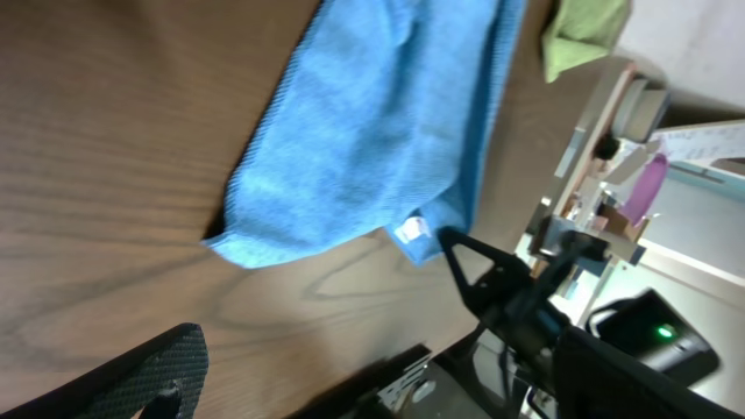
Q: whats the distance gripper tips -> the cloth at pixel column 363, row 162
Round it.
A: 8 in
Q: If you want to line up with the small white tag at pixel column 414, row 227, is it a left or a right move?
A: Right
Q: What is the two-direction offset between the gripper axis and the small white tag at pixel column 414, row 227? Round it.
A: Right 2 in, then down 4 in
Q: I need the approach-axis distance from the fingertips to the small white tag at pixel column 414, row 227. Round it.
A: 10 in
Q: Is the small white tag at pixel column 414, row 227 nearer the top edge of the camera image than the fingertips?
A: Yes
